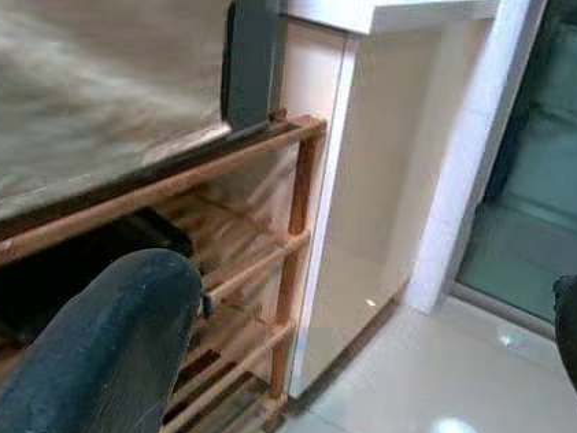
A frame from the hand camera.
(1) Where along the depth axis is the surface at (310, 7), counting from the camera in cm?
Solution: approx. 69.3 cm
(2) Identify the one closer to the camera: the surface at (121, 122) or the surface at (425, 100).
Solution: the surface at (121, 122)
(3) If I'm looking through this camera, how far away is the surface at (417, 182) in cm?
Solution: approx. 104.6 cm
(4) Give me the depth of the surface at (398, 236). I need it in cm.
Solution: approx. 107.4 cm
(5) Can you tell how far the surface at (395, 161) is from the camera in cm?
Solution: approx. 92.6 cm
